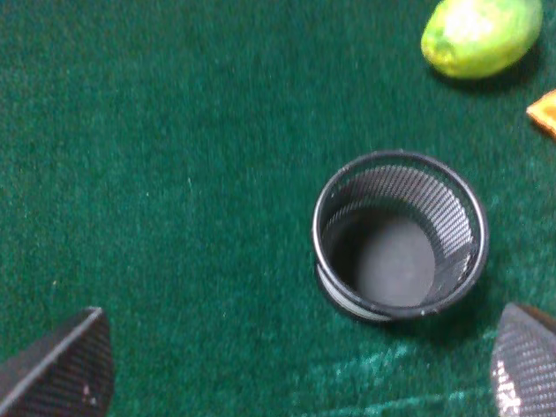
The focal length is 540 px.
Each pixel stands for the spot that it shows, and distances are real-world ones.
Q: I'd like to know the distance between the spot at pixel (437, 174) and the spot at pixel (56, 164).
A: Just about 0.266 m.
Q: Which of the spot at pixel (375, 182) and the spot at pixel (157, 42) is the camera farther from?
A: My answer is the spot at pixel (157, 42).
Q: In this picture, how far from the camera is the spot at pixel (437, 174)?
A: Depth: 0.289 m.
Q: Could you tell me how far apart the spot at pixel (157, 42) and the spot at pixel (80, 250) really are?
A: Approximately 0.170 m.
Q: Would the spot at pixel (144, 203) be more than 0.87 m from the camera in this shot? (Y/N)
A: N.
